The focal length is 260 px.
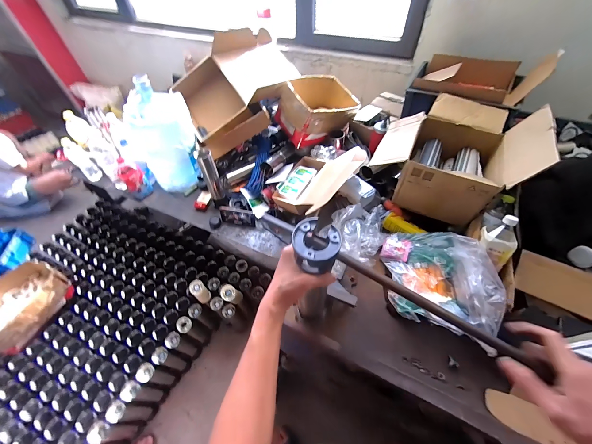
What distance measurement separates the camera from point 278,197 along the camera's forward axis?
109.5 cm

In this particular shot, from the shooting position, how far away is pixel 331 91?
4.550 ft

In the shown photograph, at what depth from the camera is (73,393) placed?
1104mm

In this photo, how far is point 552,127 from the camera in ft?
2.255

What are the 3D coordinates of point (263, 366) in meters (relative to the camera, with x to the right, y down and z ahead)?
(-0.048, 0.208, 0.369)

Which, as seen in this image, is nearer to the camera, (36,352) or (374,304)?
(374,304)

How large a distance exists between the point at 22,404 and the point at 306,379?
1.214 m

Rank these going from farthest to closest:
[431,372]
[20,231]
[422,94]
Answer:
[20,231] > [422,94] > [431,372]

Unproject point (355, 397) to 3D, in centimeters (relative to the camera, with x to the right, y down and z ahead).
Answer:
(27.7, 82.3, 119.9)

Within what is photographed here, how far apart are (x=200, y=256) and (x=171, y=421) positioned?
822mm

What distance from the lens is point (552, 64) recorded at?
852mm

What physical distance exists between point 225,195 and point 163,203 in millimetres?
325

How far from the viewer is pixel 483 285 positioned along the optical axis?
0.663 metres

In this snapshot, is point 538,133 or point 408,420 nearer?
point 538,133

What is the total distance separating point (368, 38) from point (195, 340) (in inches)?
73.20

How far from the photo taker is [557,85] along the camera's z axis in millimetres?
1250

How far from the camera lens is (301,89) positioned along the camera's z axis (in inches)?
53.04

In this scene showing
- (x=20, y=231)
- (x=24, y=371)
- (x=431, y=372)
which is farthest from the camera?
(x=20, y=231)

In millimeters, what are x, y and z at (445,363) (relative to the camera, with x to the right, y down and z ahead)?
(421, 397, 720)

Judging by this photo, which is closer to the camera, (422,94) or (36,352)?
(422,94)

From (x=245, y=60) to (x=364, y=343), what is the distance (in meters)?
1.413

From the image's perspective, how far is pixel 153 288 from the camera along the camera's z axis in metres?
1.367

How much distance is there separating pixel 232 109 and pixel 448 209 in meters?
1.171
